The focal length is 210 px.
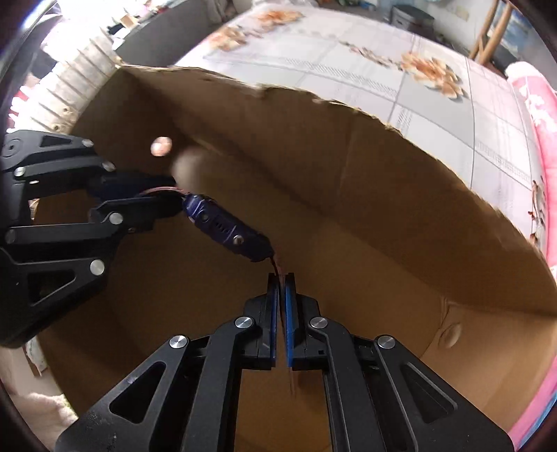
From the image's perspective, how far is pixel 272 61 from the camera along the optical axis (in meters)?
0.192

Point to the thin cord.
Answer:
(276, 263)

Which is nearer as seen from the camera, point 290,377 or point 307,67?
point 290,377

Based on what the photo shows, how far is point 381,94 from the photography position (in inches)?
6.48

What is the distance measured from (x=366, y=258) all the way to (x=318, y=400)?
0.348ft

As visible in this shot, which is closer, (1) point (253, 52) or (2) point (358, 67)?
(2) point (358, 67)

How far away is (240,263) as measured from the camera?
144 millimetres

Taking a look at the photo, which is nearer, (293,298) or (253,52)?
(293,298)

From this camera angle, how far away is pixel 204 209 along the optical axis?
106 millimetres

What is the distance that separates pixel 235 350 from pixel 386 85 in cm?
24.9

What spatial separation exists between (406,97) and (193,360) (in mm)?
259

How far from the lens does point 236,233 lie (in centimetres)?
10.9

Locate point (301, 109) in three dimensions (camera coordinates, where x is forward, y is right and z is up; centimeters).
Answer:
(9.2, 0.8, 5.8)

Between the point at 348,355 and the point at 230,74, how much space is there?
0.272 m

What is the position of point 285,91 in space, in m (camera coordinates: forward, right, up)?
(0.087, 0.000, 0.065)

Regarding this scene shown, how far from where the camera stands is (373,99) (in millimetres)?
164

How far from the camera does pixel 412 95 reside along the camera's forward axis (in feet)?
0.526

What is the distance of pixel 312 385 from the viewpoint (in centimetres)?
11.5
